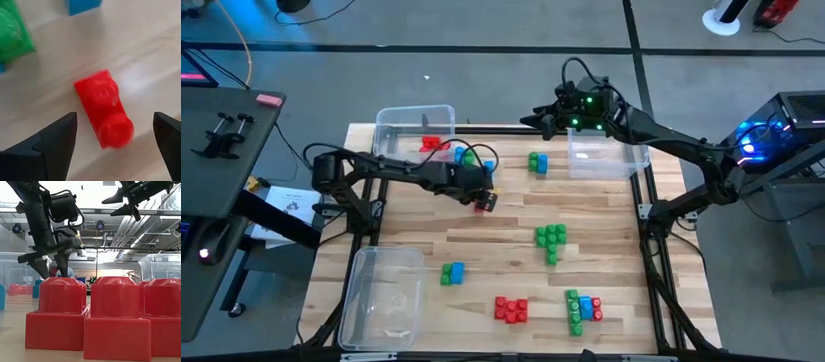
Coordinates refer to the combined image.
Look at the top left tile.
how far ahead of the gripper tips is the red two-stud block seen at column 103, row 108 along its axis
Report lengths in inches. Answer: 0.5 inches from the fingertips.
